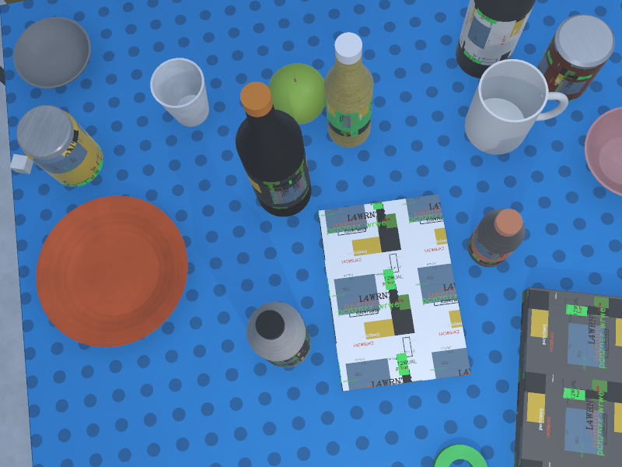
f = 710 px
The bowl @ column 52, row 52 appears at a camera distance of 104.7 cm.
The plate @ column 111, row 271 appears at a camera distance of 96.0 cm.
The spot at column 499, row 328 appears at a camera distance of 91.6 cm.
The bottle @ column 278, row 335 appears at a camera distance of 73.8 cm.
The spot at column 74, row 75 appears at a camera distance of 103.1 cm.
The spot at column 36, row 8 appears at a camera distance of 107.2 cm.
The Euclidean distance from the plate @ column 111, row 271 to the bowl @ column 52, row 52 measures 34.9 cm.
